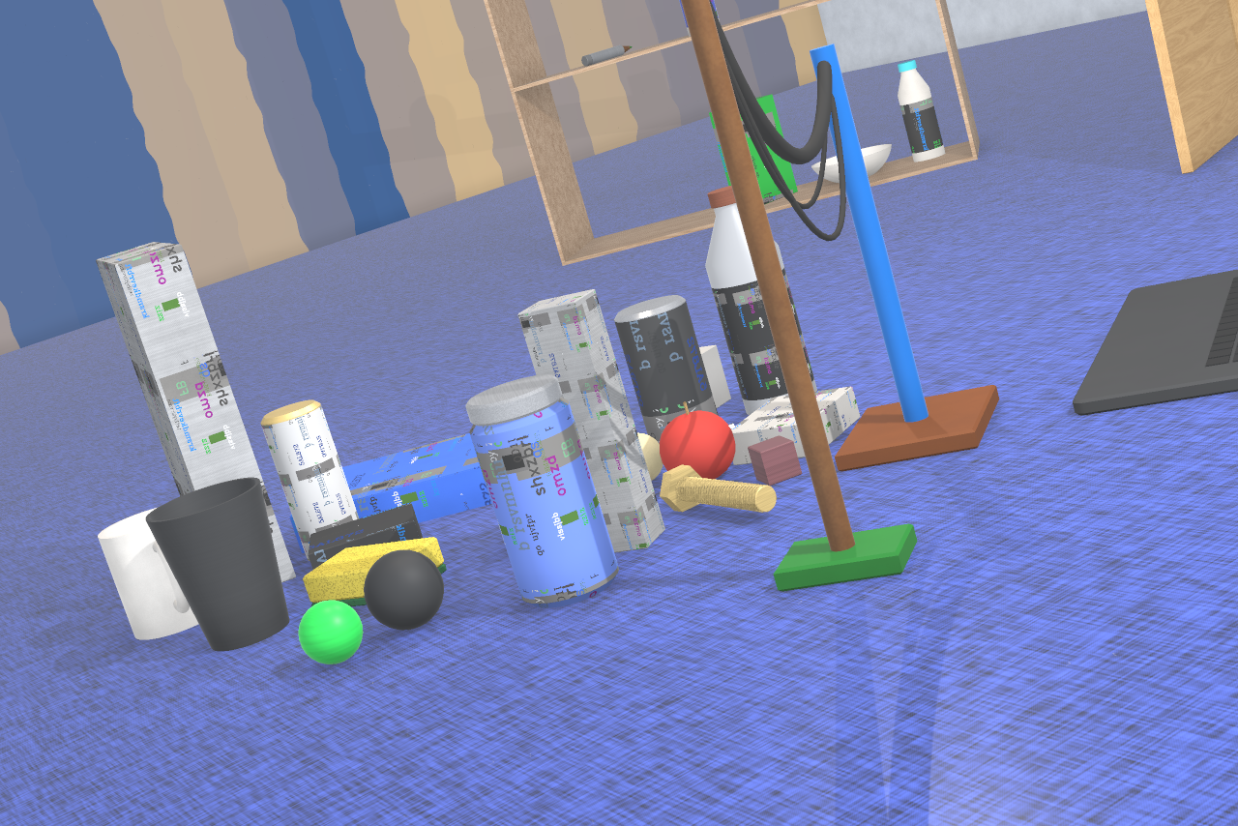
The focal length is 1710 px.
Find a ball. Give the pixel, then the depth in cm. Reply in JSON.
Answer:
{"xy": [403, 589], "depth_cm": 118.8}

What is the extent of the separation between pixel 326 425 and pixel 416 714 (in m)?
0.46

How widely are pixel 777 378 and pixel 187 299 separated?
1.674ft

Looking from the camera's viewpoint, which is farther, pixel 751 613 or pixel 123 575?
pixel 123 575

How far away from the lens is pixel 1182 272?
5.247 ft

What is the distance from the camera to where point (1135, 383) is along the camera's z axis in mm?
1251

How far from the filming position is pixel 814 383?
1.54 m

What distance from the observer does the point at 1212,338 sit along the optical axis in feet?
4.30

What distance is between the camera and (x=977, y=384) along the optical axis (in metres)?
1.42

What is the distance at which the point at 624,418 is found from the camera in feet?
4.08

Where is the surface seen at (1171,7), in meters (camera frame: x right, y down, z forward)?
(0.671, -0.493, 2.074)

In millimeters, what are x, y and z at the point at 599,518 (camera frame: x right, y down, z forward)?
(-14, 73, 1175)

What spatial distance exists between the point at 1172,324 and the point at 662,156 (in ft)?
10.87

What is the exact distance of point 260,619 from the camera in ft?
4.24

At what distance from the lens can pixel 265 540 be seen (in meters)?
1.30

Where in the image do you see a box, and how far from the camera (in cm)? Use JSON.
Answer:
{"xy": [182, 373], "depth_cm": 139.6}

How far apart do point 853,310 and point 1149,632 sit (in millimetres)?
1023

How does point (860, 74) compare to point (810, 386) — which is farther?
point (860, 74)

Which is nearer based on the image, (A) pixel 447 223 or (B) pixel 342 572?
(B) pixel 342 572
